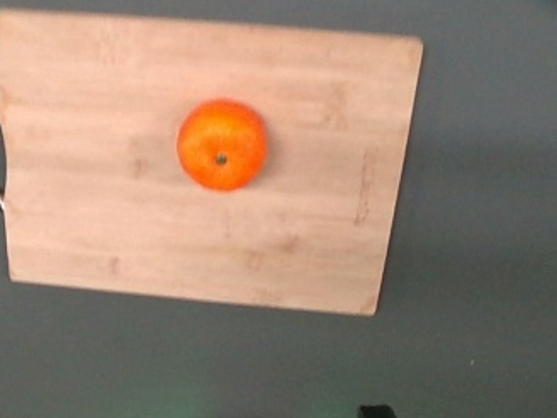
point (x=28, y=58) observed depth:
49.9 centimetres.
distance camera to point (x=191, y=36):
49.4 centimetres.
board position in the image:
(x=102, y=194)
